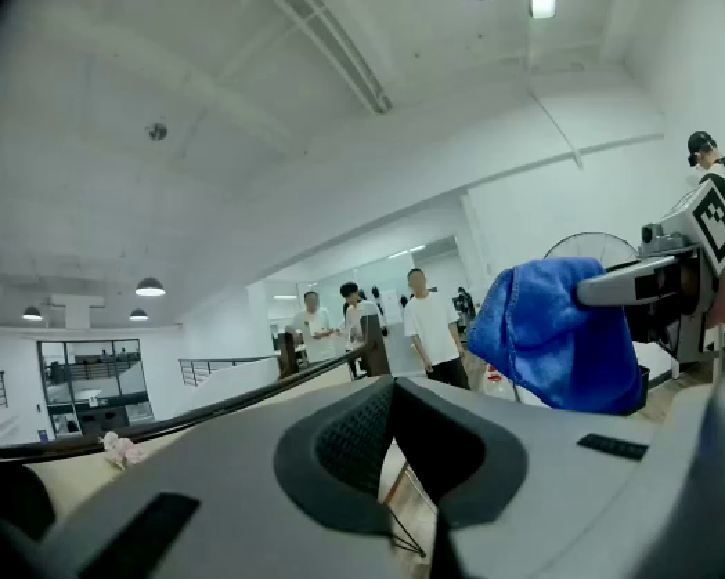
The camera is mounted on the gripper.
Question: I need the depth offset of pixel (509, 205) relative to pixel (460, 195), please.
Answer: -0.29 m

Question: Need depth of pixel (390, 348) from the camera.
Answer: 3.89 m

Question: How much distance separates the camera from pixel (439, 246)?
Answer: 3.66 m

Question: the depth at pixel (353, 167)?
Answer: 2.06 m

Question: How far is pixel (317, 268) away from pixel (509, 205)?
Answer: 4.09 m

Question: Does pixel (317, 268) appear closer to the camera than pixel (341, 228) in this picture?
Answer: nope

